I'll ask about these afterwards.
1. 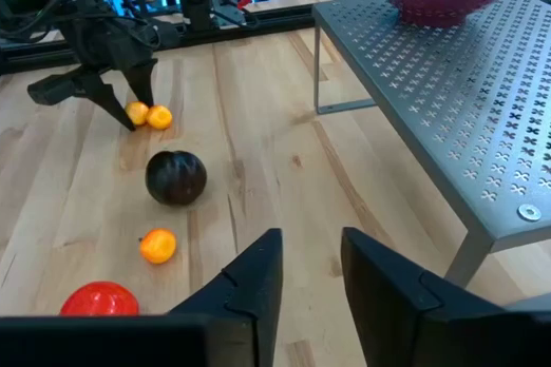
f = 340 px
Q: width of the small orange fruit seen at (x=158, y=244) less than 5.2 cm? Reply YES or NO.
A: YES
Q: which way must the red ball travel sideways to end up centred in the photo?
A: right
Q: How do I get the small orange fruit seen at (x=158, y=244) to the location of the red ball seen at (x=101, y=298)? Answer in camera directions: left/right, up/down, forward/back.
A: left 2.1 cm; down 3.1 cm; back 5.5 cm
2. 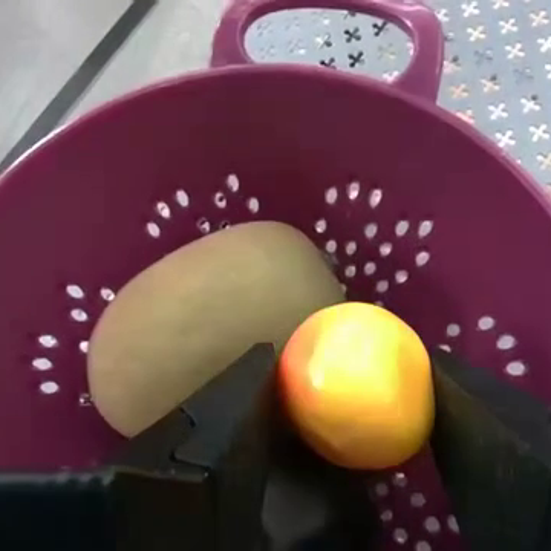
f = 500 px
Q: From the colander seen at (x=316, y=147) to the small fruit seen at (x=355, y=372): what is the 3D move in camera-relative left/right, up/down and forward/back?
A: right 0.6 cm; down 4.8 cm; back 3.4 cm
